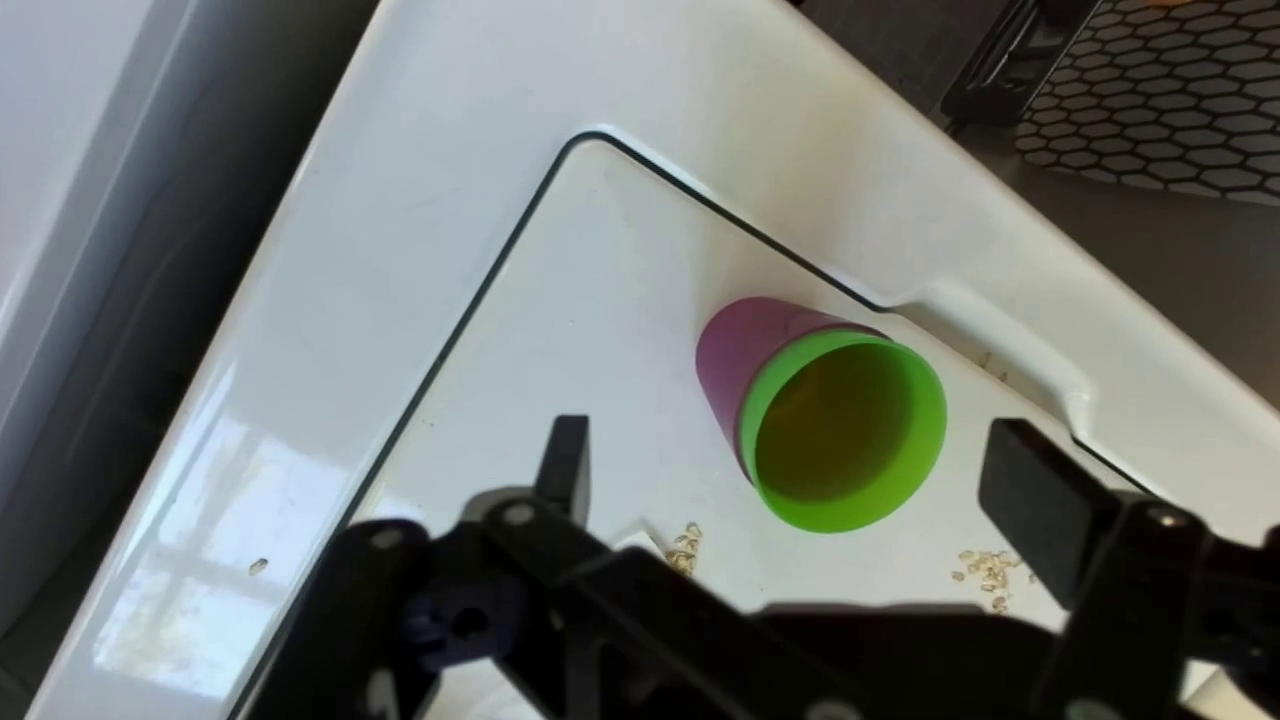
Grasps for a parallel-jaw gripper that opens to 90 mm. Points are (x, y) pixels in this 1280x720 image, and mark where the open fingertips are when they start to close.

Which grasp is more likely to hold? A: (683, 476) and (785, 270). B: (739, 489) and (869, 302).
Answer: B

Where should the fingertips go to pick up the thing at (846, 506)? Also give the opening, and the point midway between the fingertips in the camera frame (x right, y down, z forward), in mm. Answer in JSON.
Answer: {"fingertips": [[734, 482], [906, 330]], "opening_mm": 90, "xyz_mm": [68, 18, 290]}

